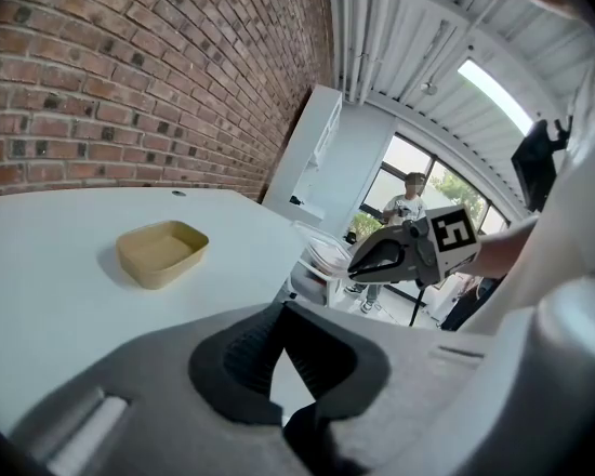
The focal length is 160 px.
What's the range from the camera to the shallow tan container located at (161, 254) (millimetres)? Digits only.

255

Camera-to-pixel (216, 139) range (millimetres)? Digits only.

676

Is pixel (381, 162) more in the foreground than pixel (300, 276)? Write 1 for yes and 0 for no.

0

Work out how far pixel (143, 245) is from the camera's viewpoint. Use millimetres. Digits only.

230

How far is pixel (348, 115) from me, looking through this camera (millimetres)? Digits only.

2354

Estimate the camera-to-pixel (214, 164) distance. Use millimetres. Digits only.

768

